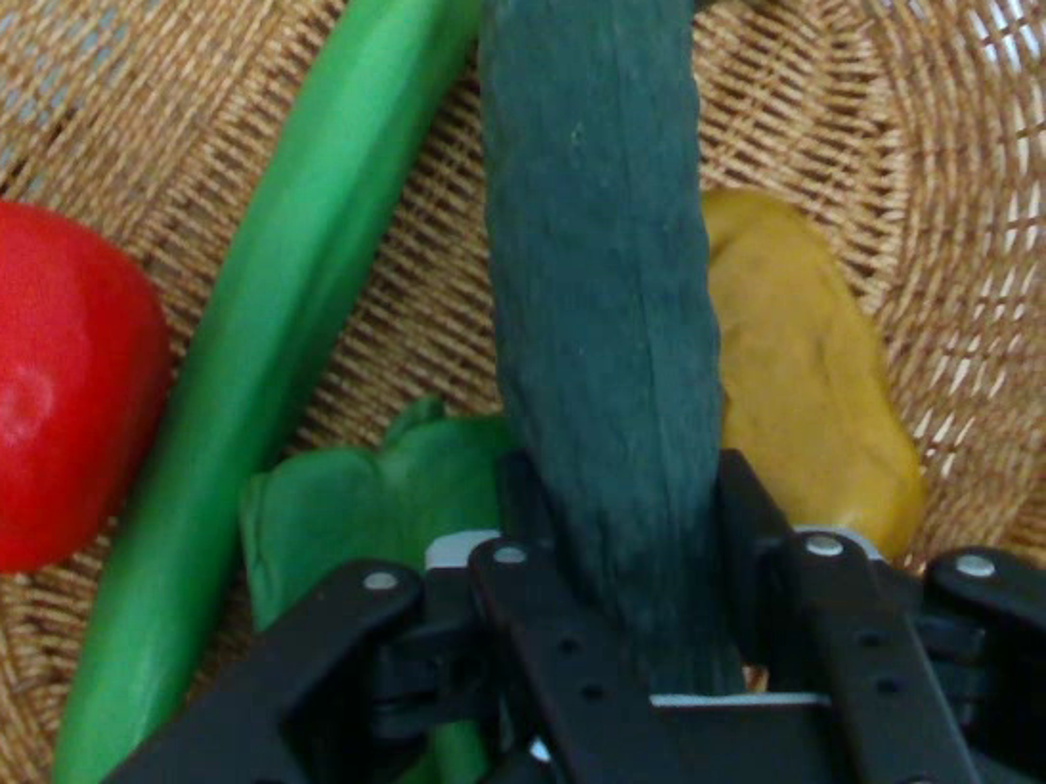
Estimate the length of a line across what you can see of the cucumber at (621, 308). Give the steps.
Physical span ≈ 3.4 cm
Edge pixels: (495, 318), (711, 302)
Span in the image = √((711 - 495)² + (318 - 302)²) = 217 px
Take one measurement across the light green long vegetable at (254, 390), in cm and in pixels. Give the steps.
Physical span ≈ 2.9 cm
Edge pixels: (183, 358), (299, 410)
Span in the image = √((299 - 183)² + (410 - 358)²) = 127 px
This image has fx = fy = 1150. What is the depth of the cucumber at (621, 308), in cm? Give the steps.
Distance from the camera = focal length × physical span / span in the image = 1150 × 3.4 / 217 = 18.0 cm
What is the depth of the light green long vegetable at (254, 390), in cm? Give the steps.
Distance from the camera = focal length × physical span / span in the image = 1150 × 2.9 / 127 = 26.3 cm
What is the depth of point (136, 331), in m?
0.247
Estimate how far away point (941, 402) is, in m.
0.266
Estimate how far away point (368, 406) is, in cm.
29.2
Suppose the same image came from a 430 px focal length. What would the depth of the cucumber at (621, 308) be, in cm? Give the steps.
Distance from the camera = focal length × physical span / span in the image = 430 × 3.4 / 217 = 6.7 cm
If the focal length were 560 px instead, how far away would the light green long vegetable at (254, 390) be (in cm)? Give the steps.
Distance from the camera = focal length × physical span / span in the image = 560 × 2.9 / 127 = 12.8 cm
